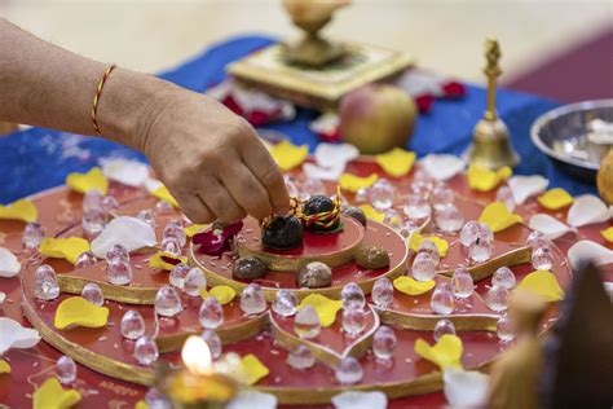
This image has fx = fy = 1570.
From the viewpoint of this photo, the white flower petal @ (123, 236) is 126.0 cm away.
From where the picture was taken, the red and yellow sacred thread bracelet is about 123.8 cm away.
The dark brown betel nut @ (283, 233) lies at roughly 119.1 cm from the camera.
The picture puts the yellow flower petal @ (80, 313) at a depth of 116.2 cm.
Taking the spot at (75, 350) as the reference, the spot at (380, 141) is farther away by 43.5 cm.
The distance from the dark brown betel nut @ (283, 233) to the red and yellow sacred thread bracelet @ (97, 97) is 18.8 cm.
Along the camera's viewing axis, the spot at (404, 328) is 115.7 cm out.
